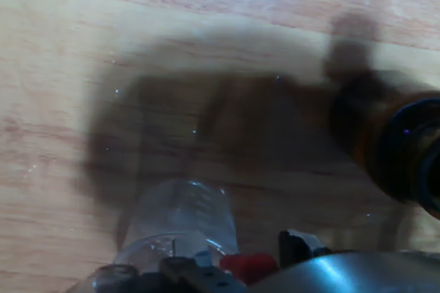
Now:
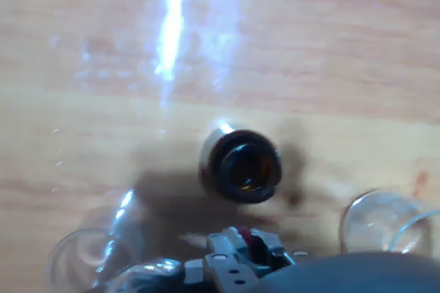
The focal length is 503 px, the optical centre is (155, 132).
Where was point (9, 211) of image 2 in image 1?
[44, 166]
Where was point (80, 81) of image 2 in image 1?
out of view
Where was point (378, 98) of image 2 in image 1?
out of view
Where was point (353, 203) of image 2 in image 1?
out of view
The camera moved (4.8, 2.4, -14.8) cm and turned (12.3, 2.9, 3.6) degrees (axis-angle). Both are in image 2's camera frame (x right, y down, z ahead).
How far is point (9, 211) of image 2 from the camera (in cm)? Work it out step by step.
Match in image 1: (44, 166)
Lens distortion: small
Without the rotation = (44, 166) rotated by (-12.3, -2.9, -3.6) degrees = (18, 287)
Shift in y = 287 - 211 = 76 px
Pixels from centre = 287 - 132 = 155 px
Depth = (focal length * move down - pixels from centre * move ahead) / shift = (503 * 2.4 - 155 * (-14.8)) / 76 = (1207.2 - (-2294)) / 76 = 3501.2 / 76 = 46.1 cm
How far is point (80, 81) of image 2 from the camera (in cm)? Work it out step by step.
Match in image 1: out of view, so can't triangulate
Depth by eye: about 44.7 cm
